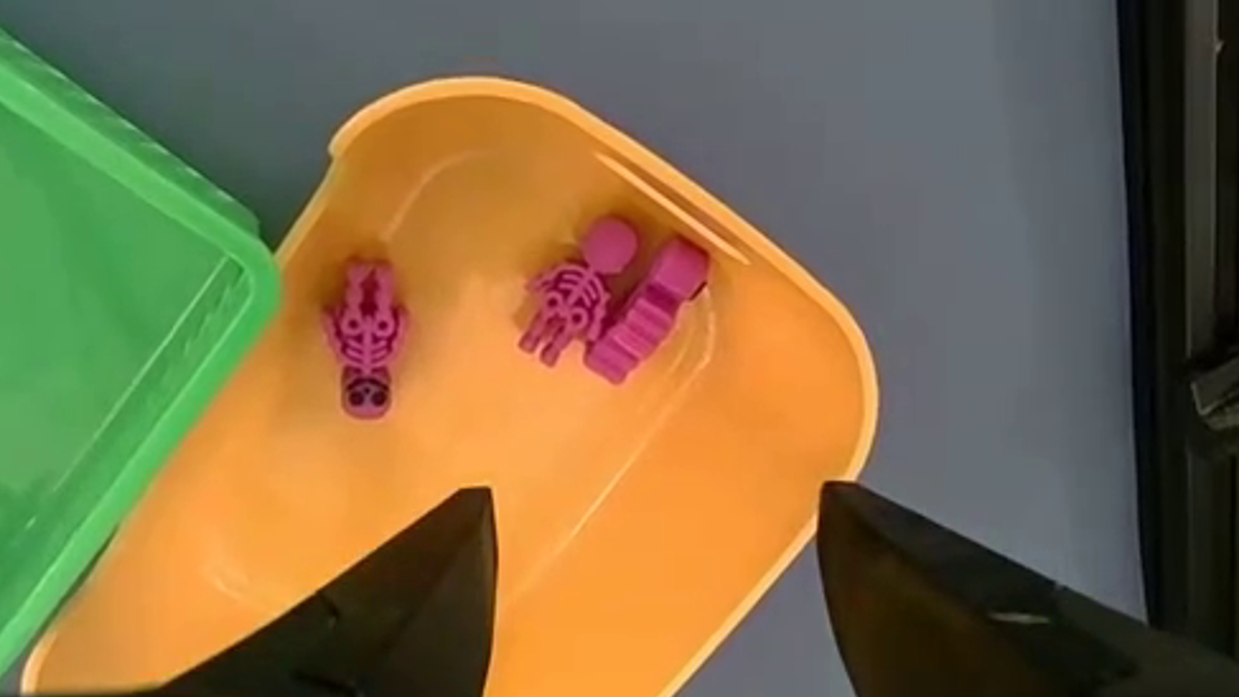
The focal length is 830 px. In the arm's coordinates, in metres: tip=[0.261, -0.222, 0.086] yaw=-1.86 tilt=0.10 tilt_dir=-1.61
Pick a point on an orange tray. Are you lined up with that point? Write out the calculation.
Orange tray: pixel (657, 474)
Where the gripper would land: (588, 361)
Offset right in the picture ≈ 0.017 m
Offset up in the picture ≈ -0.028 m
Picture right, in the arm's axes = (cos(yaw), sin(yaw)) = (cos(-1.86), sin(-1.86)) = (-0.285, -0.958)
Picture up, in the arm's axes = (-sin(yaw), cos(yaw)) = (0.958, -0.285)
Move = offset right × picture right + offset up × picture up = 0.017 × (-0.285, -0.958) + (-0.028) × (0.958, -0.285) = (-0.032, -0.008) m
Goal = tip + move = (0.261, -0.222) + (-0.032, -0.008) = (0.229, -0.230) m
Length of the move = √((-0.032)² + (-0.008)²) = 0.033 m
Lined up (within 0.02 m)? 0.033 ≥ 0.02, so no
